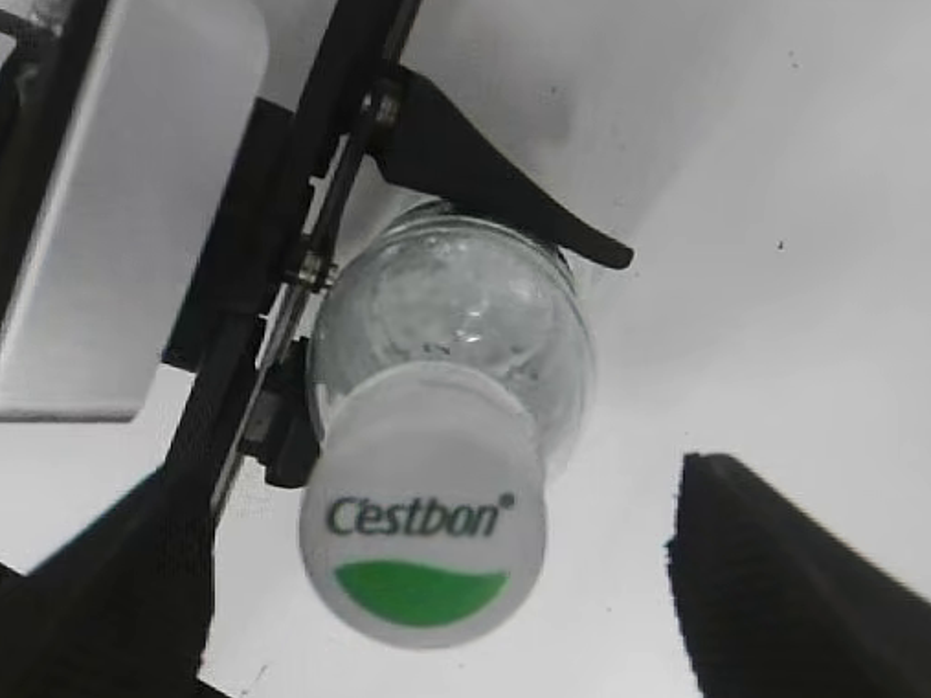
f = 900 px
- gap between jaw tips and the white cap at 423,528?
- 10 mm.
